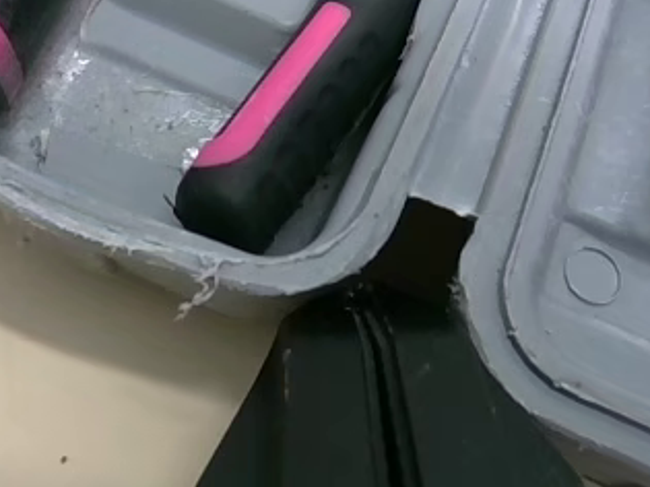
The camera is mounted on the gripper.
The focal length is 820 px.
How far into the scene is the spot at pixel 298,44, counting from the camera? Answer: 94 mm
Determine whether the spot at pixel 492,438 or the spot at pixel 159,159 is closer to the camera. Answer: the spot at pixel 492,438
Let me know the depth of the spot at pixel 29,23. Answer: 96 mm
